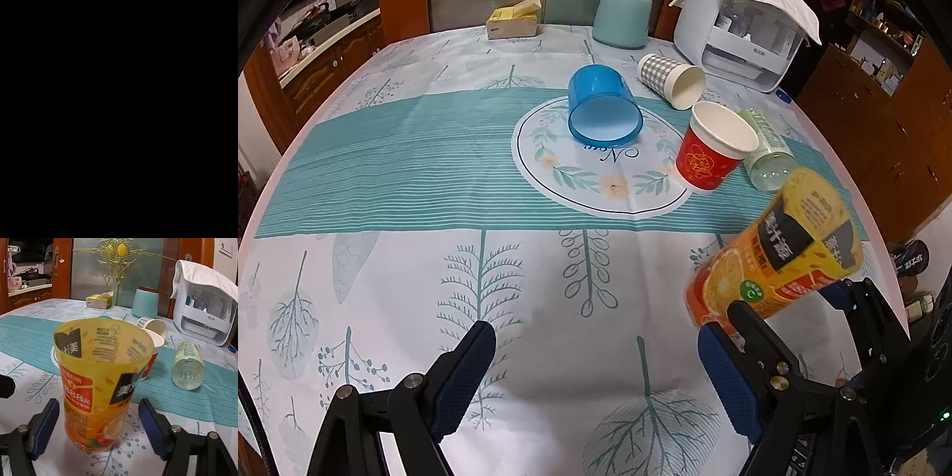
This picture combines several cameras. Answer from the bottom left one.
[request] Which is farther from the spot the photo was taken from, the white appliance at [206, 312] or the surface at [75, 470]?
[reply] the white appliance at [206, 312]
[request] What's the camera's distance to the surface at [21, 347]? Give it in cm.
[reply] approximately 26.6 centimeters
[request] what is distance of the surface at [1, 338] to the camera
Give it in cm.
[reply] approximately 28.9 centimeters
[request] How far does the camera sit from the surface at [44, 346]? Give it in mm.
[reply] approximately 286 millimeters
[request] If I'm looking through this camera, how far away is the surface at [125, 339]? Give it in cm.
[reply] approximately 11.2 centimeters
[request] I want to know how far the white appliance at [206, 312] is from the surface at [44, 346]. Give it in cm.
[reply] approximately 52.7 centimeters
